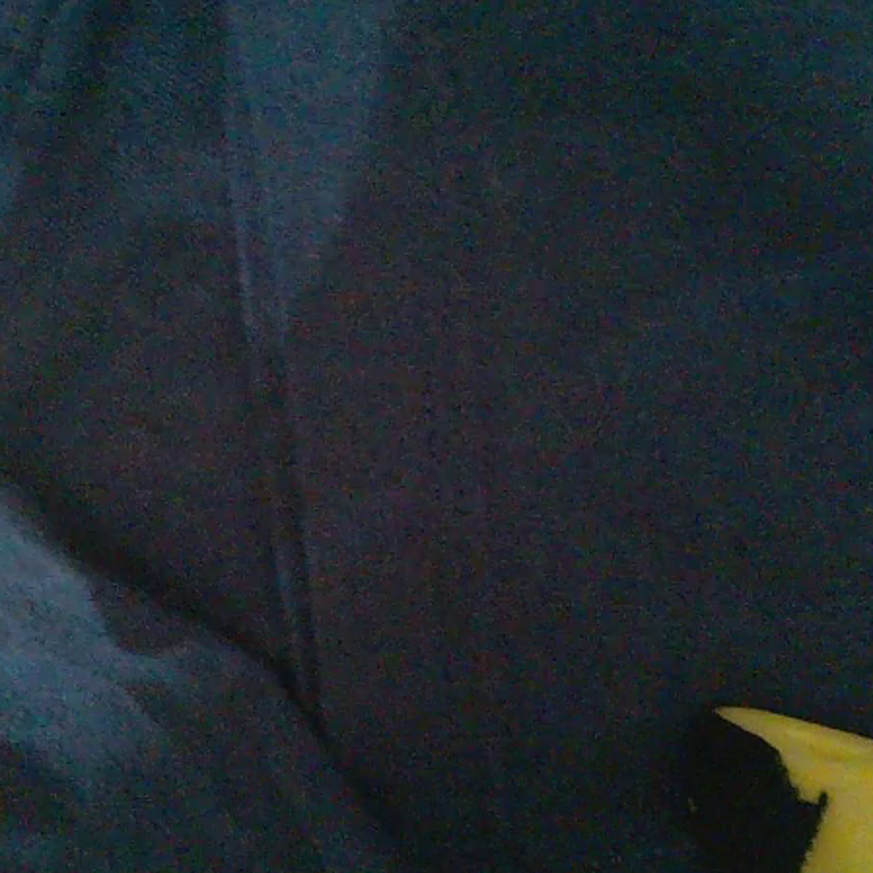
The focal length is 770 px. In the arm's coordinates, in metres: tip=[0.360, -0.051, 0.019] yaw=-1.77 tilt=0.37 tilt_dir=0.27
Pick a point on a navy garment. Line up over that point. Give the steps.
Navy garment: pixel (469, 368)
Going straight down, the gripper lands at: (349, 724)
Gap right in the picture ≈ 0.015 m
Gap up in the picture ≈ 0.046 m
Picture right, in the arm's axes = (cos(yaw), sin(yaw)) = (cos(-1.77), sin(-1.77)) = (-0.198, -0.980)
Picture up, in the arm's axes = (-sin(yaw), cos(yaw)) = (0.980, -0.198)
Move = gap right * picture right + gap up * picture up = 0.015 * (-0.198, -0.980) + 0.046 * (0.980, -0.198) = (0.042, -0.024) m
Target = tip + move = (0.360, -0.051) + (0.042, -0.024) = (0.402, -0.075) m
Length of the move = sqrt(0.042^2 + (-0.024)^2) = 0.048 m
Lined up before the move (within 0.02 m)? 0.048 >= 0.02, so no
